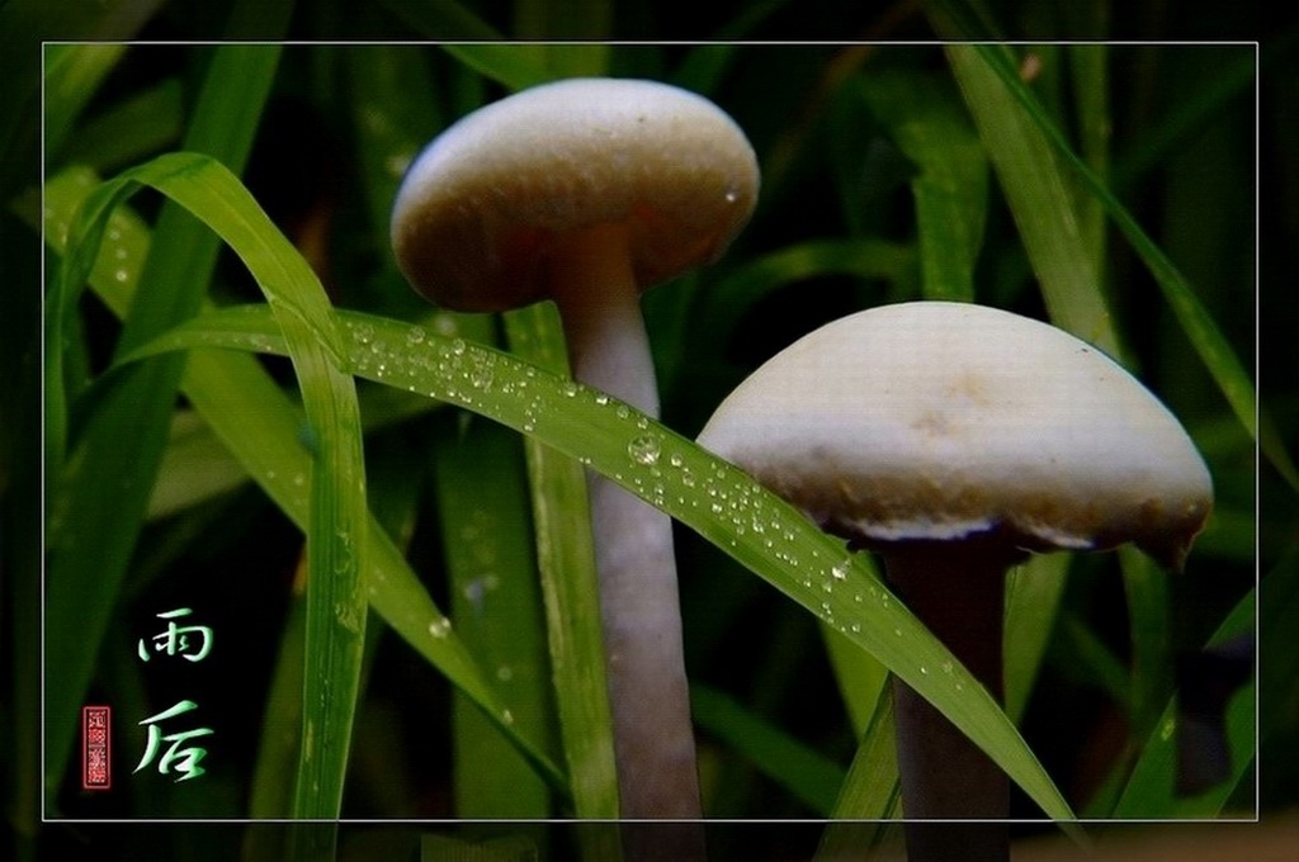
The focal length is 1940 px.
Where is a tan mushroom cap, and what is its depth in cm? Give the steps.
Position in the image: (964, 435)
Edge pixels: (726, 399), (1205, 474)
Span in the image = √((1205 − 726)² + (474 − 399)²) = 485 px
True span ≈ 4.5 cm
Distance from the camera = focal length × true span / span in the image = 1940 × 4.5 / 485 = 18.0 cm
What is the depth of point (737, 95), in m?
0.20
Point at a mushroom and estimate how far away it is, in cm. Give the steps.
Position in the image: (595, 260)
Edge pixels: (558, 84), (667, 815)
Span in the image = √((667 − 558)² + (815 − 84)²) = 739 px
True span ≈ 7.5 cm
Distance from the camera = focal length × true span / span in the image = 1940 × 7.5 / 739 = 19.7 cm
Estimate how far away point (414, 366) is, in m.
0.19
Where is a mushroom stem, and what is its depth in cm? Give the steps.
Position in the image: (631, 546)
Edge pixels: (594, 230), (661, 816)
Span in the image = √((661 − 594)² + (816 − 230)²) = 590 px
True span ≈ 6.1 cm
Distance from the camera = focal length × true span / span in the image = 1940 × 6.1 / 590 = 20.1 cm
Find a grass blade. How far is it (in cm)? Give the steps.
Position in the image: (128, 410)
Edge pixels: (51, 789), (232, 46)
Span in the image = √((232 − 51)² + (789 − 46)²) = 765 px
True span ≈ 8.1 cm
Distance from the camera = focal length × true span / span in the image = 1940 × 8.1 / 765 = 20.5 cm
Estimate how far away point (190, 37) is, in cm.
20.7
